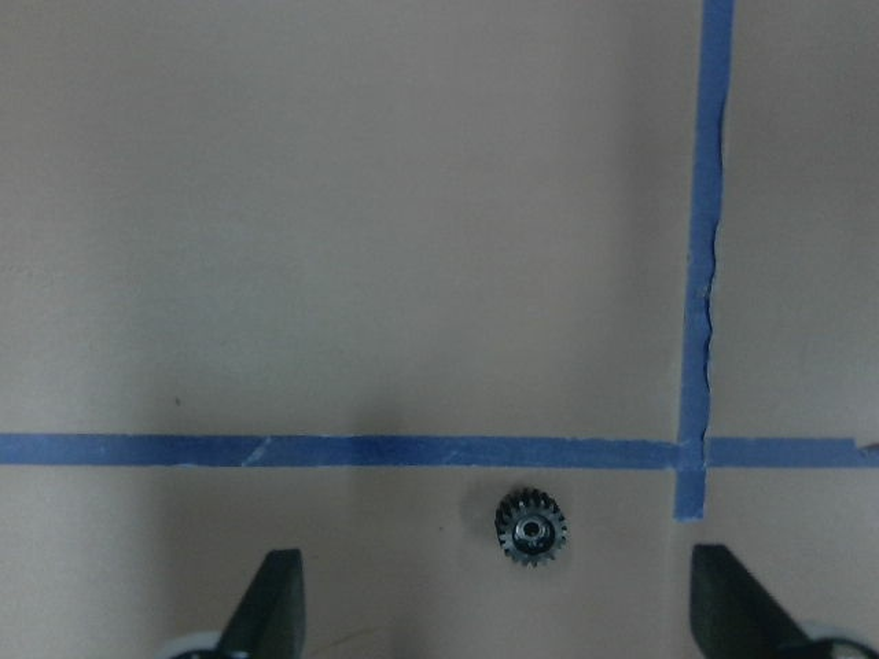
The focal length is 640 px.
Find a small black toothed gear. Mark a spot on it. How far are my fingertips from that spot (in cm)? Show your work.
Where the fingertips would meet: at (492, 560), depth: about 16.0 cm
Small black toothed gear: at (529, 521), depth: about 17.9 cm
Ahead = object depth - fingertip depth = 17.9 - 16.0 = 1.9 cm
Right of the fingertips: about 1.2 cm
Down from the fingertips: about -0.4 cm
Distance = sqrt(ahead^2 + right^2 + down^2) = sqrt(1.9^2 + 1.2^2 + (-0.4)^2) = 2.3 cm
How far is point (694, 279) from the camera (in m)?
0.174
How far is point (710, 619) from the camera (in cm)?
13.4
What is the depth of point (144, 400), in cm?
17.8
